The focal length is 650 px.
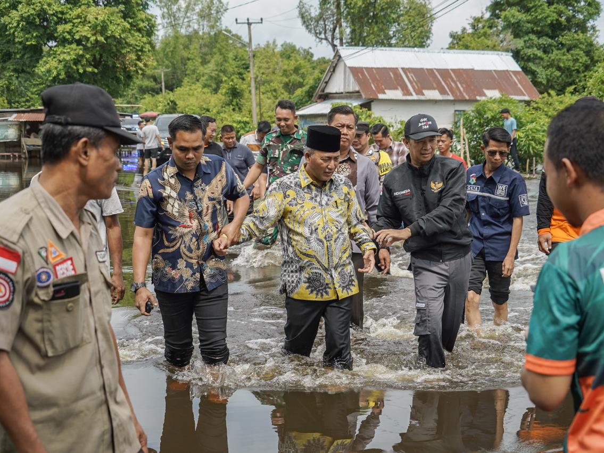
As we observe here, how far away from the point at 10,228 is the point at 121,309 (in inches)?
242

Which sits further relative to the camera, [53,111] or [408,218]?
[408,218]

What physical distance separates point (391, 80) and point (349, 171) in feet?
89.8

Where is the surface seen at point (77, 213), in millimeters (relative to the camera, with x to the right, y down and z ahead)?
(-807, -48, 2351)

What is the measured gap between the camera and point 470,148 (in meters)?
23.3

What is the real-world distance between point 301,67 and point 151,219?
50.7 m

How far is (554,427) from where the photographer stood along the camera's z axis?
15.0ft

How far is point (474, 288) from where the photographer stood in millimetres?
6632

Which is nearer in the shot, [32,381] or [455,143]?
[32,381]

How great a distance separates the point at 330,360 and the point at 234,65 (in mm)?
52170

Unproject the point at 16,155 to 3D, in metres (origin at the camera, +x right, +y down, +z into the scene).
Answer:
(-15.13, -3.78, 34.67)

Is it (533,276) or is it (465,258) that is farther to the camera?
(533,276)

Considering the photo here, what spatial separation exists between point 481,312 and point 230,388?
12.8 feet

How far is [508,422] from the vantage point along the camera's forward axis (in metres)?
4.62

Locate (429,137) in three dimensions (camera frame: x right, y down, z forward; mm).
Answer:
(1022, -714, 5235)

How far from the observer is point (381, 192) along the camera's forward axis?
650cm

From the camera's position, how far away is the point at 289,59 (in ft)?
183

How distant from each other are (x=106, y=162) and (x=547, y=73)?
41.7m

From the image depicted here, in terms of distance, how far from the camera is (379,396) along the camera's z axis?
5125 millimetres

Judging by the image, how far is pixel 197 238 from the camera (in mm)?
4927

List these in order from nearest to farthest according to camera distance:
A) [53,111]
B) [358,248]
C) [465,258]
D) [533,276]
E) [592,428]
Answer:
[592,428] < [53,111] < [465,258] < [358,248] < [533,276]

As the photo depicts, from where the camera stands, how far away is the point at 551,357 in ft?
5.91

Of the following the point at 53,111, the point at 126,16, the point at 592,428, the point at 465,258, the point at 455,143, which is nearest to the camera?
the point at 592,428
